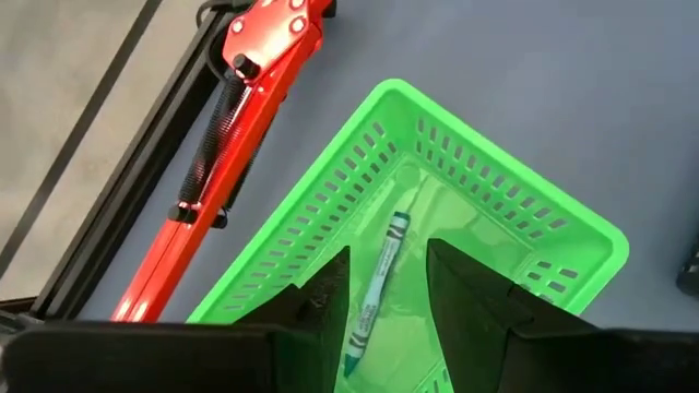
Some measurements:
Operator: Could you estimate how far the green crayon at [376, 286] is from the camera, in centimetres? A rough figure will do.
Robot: 19 centimetres
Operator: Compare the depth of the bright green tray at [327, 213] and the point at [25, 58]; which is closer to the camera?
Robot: the bright green tray at [327, 213]
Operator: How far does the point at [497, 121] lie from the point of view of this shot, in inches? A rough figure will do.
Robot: 8 inches
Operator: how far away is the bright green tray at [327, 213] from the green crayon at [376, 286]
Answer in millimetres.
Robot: 47 millimetres
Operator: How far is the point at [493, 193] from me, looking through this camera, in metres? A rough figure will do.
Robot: 0.16 metres
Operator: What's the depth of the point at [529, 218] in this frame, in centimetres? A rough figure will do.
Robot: 16 centimetres
